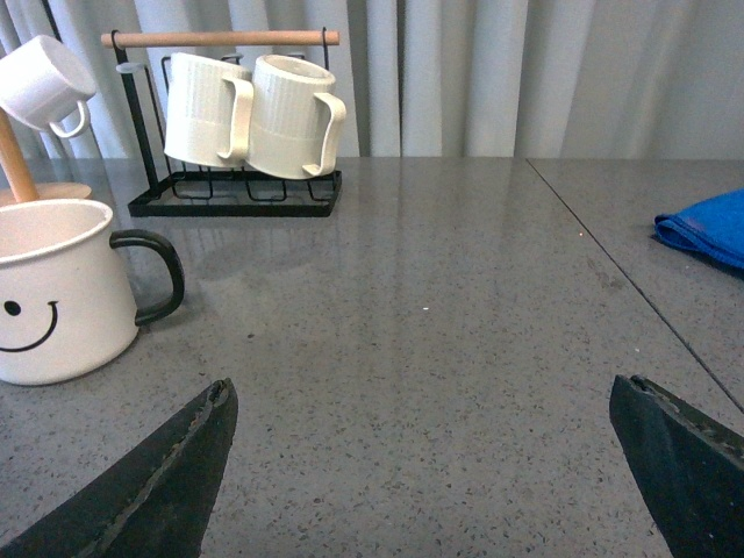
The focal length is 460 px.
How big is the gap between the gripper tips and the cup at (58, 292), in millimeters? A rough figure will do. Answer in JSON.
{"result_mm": 228}
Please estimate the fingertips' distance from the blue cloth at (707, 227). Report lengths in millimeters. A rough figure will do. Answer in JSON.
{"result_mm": 422}
